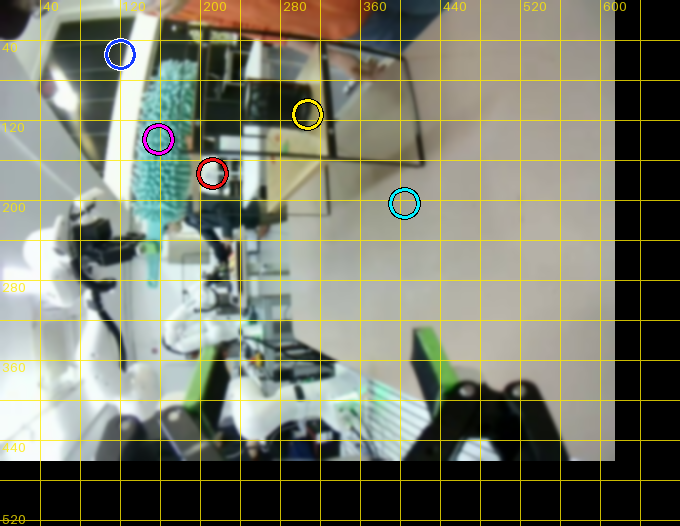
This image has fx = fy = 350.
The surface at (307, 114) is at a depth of 52.4 centimeters.
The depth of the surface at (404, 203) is 56.7 centimeters.
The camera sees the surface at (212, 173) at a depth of 501.0 centimeters.
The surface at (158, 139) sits 49.7 centimeters from the camera.
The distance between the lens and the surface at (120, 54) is 499.6 centimeters.
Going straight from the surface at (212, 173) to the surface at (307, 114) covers 477.7 centimeters.
